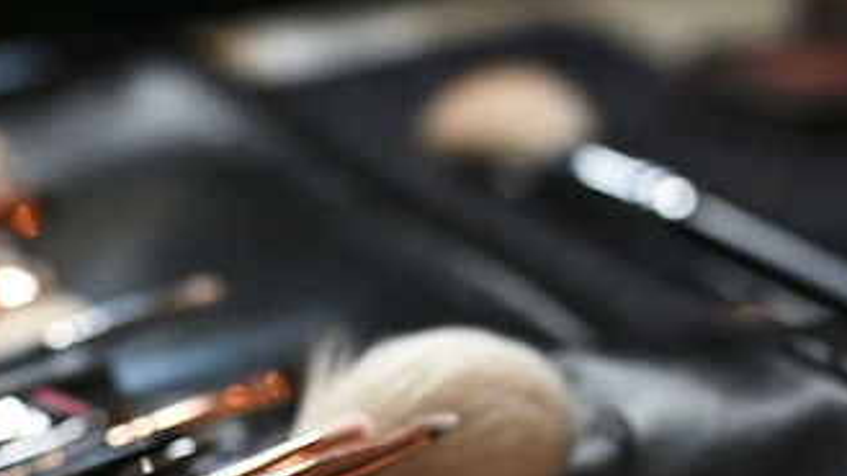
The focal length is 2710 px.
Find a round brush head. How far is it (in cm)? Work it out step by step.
Location: (480, 402)
Edge pixels: (307, 371), (570, 456)
Size in pixels = √((570 − 307)² + (456 − 371)²) = 276 px
Actual size ≈ 4.2 cm
Depth = focal length × actual size / size in pixels = 2710 × 4.2 / 276 = 41.2 cm
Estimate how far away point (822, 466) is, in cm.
41.7
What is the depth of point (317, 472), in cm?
40.1
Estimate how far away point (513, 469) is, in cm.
41.1
